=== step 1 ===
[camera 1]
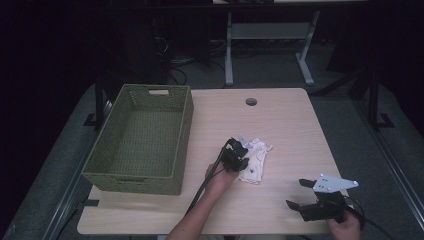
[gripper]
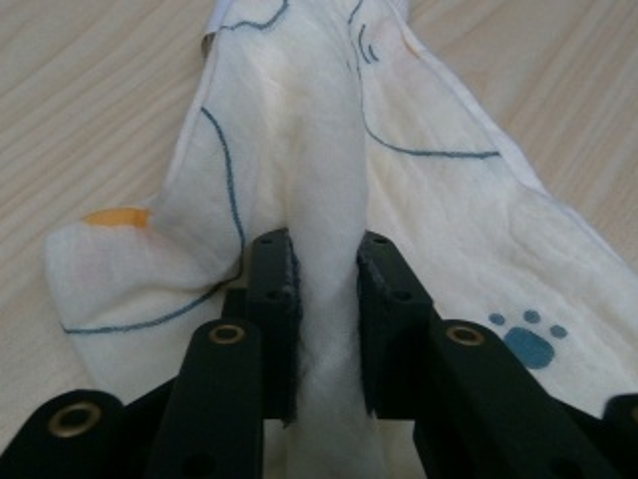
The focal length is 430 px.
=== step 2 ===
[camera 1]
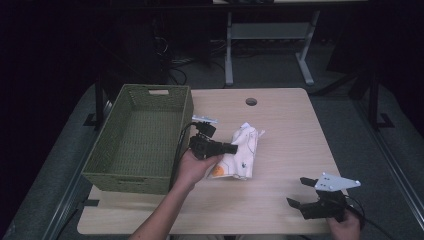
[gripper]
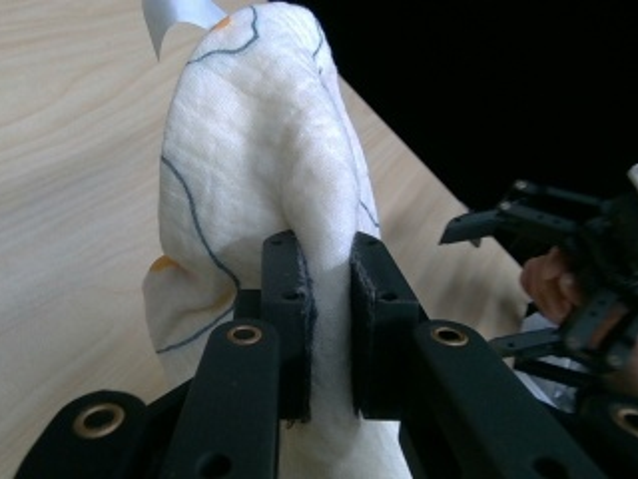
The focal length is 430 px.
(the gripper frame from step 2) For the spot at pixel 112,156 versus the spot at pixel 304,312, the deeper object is the spot at pixel 112,156.
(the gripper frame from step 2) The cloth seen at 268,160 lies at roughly 3.9 inches from the camera.
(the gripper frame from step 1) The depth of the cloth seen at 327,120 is 4.2 inches.
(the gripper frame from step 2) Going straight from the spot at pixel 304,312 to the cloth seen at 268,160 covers 1.5 inches.
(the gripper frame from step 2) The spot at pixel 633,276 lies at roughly 10.8 inches from the camera.
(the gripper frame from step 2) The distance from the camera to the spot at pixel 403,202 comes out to 15.4 inches.
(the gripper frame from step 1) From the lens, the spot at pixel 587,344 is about 3.8 inches away.
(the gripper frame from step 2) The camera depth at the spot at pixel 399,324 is 3.1 inches.
